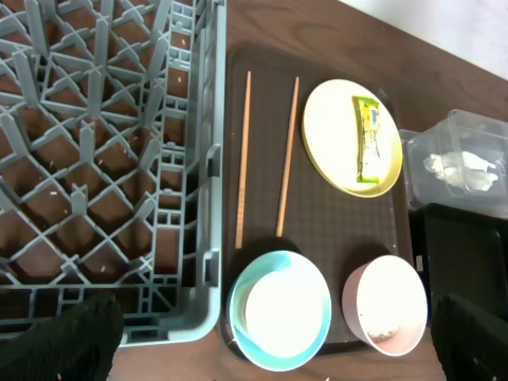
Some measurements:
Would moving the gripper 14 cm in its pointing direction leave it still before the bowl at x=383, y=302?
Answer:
Yep.
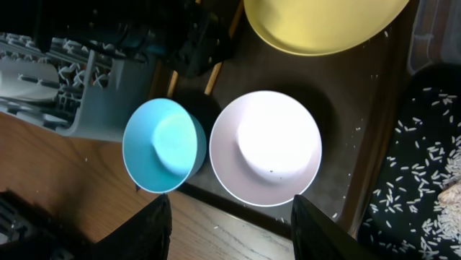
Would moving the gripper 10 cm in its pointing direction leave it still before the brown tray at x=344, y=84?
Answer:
Yep.
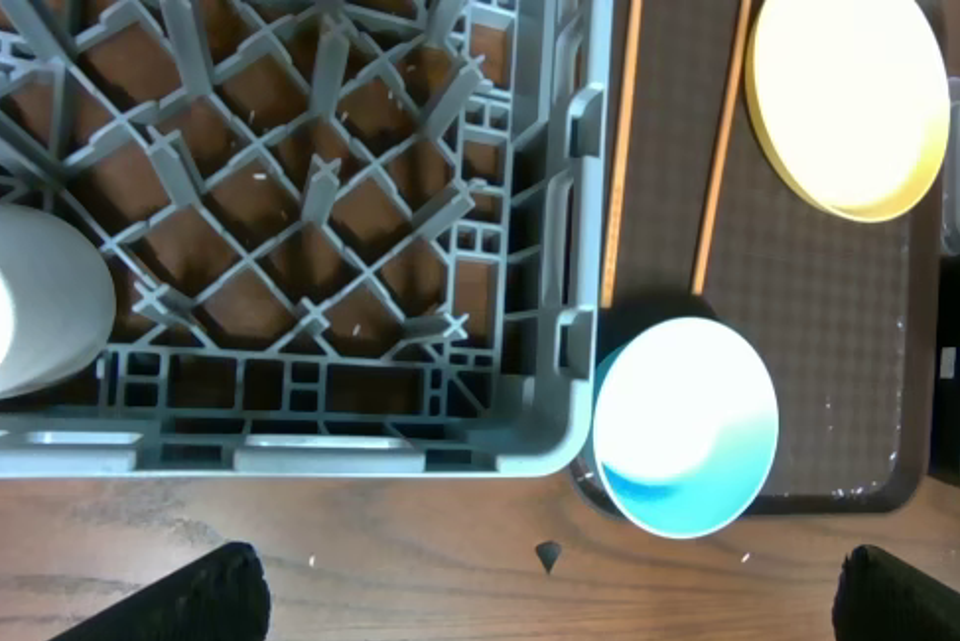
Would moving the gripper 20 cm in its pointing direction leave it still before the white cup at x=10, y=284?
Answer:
Nope.
